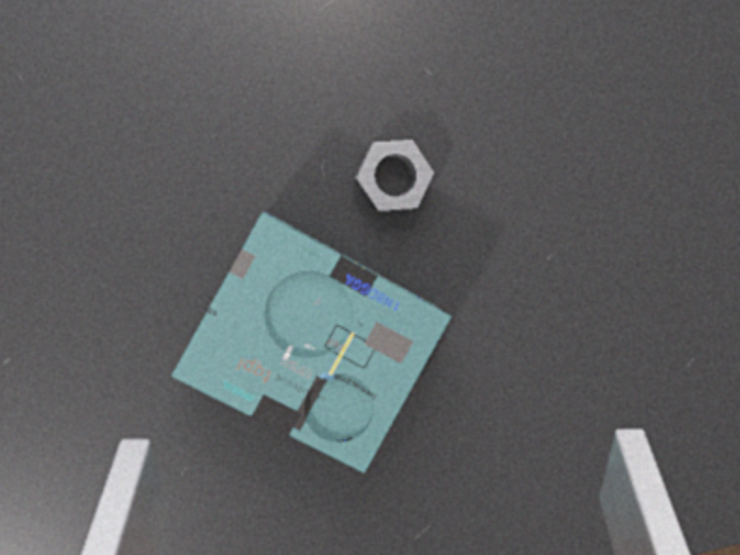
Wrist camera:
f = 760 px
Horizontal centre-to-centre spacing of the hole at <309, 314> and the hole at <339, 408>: 2.1 inches
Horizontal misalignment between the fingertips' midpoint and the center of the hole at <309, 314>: 0.4 inches
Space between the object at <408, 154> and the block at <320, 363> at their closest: 1.3 inches
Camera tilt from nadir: 7 deg
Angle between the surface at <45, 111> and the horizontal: 0 deg
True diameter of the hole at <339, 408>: 1.5 inches
